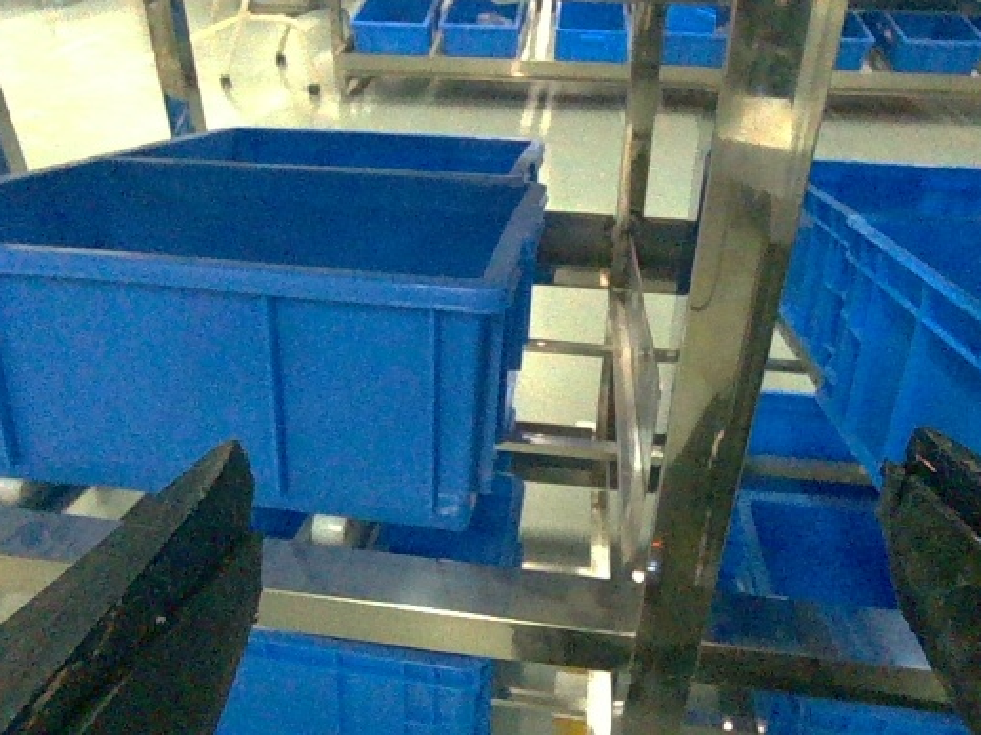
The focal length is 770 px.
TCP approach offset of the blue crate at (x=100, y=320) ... 12.6in
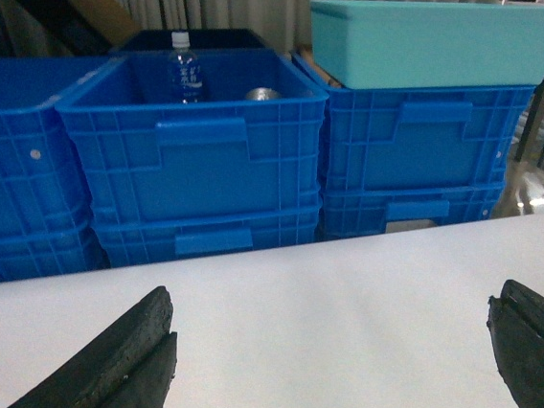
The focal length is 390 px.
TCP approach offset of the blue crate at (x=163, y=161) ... 14.3in
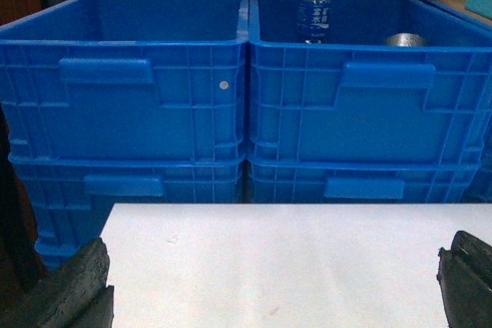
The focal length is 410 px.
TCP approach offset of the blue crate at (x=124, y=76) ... 14.2in
